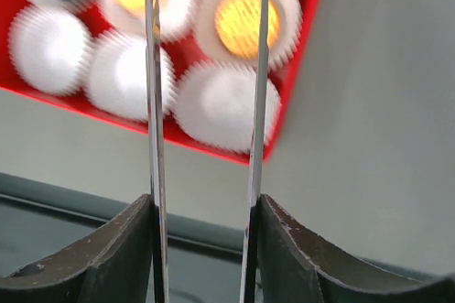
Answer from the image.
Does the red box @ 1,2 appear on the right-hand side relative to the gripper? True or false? false
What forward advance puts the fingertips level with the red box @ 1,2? 7.8 in forward.
